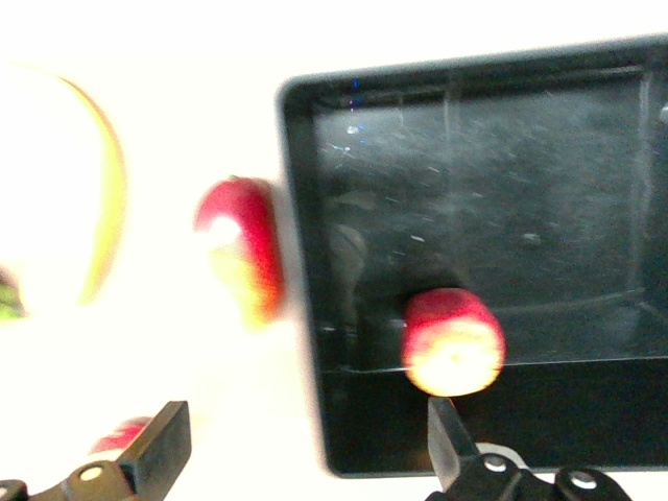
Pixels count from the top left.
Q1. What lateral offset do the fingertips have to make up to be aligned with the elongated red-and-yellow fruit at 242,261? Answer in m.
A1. Left 0.051 meters.

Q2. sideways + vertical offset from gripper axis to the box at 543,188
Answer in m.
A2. Right 0.157 meters; up 0.099 meters.

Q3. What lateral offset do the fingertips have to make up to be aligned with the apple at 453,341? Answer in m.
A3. Right 0.086 meters.

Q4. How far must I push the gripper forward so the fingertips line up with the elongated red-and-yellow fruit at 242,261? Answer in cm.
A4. 10.1 centimeters.

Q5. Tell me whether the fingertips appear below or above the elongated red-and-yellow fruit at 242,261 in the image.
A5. Below.

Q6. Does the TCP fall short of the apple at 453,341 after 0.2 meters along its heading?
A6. No.

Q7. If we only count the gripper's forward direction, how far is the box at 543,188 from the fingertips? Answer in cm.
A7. 13.2 centimeters.

